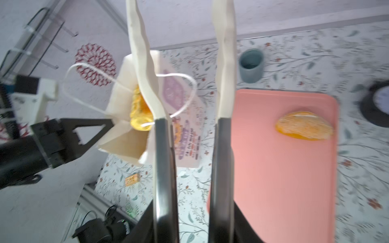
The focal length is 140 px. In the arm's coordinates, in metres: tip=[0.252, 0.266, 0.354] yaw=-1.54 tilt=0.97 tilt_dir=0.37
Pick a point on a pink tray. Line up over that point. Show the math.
Pink tray: pixel (273, 168)
Going straight down, the gripper lands at: (246, 186)
Offset right in the image ≈ 0.075 m
Offset up in the image ≈ 0.041 m
Image right, in the arm's axes = (cos(yaw), sin(yaw)) = (cos(-1.54), sin(-1.54)) = (0.031, -1.000)
Image up, in the arm's axes = (-sin(yaw), cos(yaw)) = (1.000, 0.031)
Move = offset right * image right + offset up * image up = 0.075 * (0.031, -1.000) + 0.041 * (1.000, 0.031) = (0.043, -0.074) m
Target = tip + move = (0.252, 0.266) + (0.043, -0.074) = (0.295, 0.192) m
Distance to move = sqrt(0.043^2 + (-0.074)^2) = 0.086 m
Lined up to begin with (within 0.02 m)? 0.086 >= 0.02, so no
